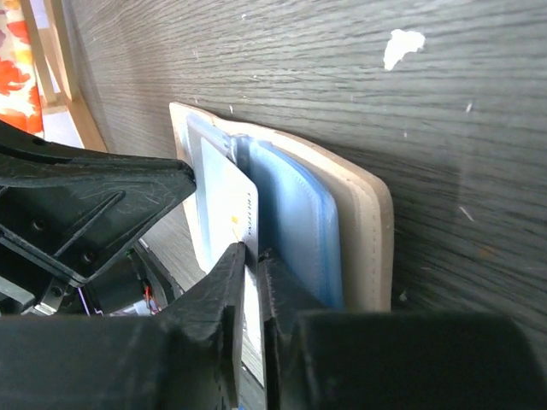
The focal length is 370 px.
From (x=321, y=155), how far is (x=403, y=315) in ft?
0.238

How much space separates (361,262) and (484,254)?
31 millimetres

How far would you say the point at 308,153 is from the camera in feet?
0.355

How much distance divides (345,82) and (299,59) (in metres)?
0.019

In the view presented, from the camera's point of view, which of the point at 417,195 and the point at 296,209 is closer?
the point at 417,195

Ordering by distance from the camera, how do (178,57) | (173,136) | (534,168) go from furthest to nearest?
(173,136) > (178,57) > (534,168)

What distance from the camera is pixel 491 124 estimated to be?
0.067 metres

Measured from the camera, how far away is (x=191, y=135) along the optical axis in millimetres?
182

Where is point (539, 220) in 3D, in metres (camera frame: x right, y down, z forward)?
(0.046, 0.003, 0.065)

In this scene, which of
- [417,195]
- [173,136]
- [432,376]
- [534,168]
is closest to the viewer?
[432,376]

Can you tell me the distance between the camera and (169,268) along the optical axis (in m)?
0.356

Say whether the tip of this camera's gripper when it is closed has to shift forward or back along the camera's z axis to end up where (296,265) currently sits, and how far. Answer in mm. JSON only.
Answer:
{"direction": "back", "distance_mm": 29}

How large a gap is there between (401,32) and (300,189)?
0.048 metres

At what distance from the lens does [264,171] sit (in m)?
0.126

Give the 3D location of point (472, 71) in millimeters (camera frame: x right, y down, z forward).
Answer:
(35, -24, 67)

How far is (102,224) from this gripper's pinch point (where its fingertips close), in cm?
9.2

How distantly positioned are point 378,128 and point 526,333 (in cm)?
5.2

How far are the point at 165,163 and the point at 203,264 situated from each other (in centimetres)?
6.8

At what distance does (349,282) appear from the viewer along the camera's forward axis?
0.351 feet

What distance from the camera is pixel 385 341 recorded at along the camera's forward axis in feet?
0.109

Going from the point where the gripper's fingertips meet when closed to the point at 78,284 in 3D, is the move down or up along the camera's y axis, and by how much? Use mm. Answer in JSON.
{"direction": "down", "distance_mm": 23}

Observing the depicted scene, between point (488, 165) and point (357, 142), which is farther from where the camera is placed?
point (357, 142)

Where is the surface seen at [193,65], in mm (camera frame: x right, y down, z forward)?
(-36, -62, 163)

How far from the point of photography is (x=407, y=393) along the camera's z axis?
3.0cm

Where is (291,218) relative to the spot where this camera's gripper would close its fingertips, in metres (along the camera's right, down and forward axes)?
(0.014, -0.016, -0.032)

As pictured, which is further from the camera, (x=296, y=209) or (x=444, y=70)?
(x=296, y=209)

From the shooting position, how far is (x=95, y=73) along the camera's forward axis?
1.159ft
